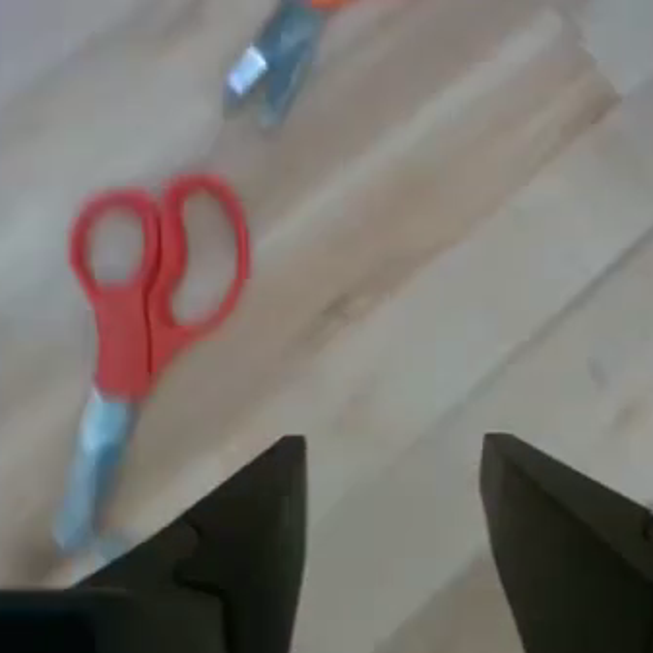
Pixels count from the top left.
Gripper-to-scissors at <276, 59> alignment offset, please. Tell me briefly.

I'd say 3.6 cm to the left and 7.8 cm up.

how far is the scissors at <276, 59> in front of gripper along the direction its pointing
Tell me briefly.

That'd be 14.8 cm.

